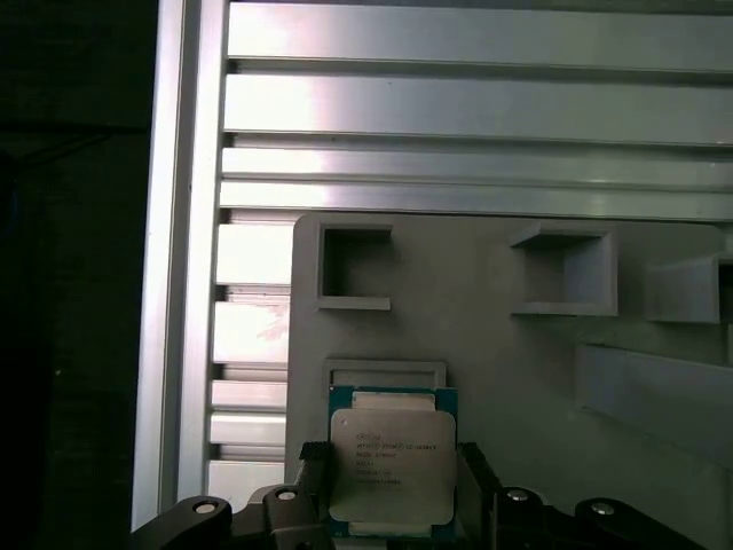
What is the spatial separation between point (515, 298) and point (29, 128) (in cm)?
121.6

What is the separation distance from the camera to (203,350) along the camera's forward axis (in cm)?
23.0

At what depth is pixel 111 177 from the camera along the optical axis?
108.5 centimetres

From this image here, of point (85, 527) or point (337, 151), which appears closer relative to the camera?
point (337, 151)

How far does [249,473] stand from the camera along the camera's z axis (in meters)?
0.23

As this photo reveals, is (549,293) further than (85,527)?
No

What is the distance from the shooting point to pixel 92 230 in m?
1.08

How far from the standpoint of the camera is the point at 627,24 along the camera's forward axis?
0.784 feet

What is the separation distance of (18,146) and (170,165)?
105.7 cm

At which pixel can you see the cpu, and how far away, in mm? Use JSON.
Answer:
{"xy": [393, 465], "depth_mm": 151}

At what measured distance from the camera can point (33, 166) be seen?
1015mm

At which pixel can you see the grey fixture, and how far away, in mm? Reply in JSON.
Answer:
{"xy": [481, 343], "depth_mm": 223}

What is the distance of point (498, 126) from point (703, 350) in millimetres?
153

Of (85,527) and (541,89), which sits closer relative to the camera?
(541,89)

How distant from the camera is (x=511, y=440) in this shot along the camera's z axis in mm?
220

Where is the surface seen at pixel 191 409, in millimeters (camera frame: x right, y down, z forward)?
(-87, 66, 229)

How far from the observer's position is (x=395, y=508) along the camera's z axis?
15.1 cm

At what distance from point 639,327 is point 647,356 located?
60 mm

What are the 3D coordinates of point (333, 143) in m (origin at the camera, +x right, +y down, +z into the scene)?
(-0.016, -0.071, 0.238)
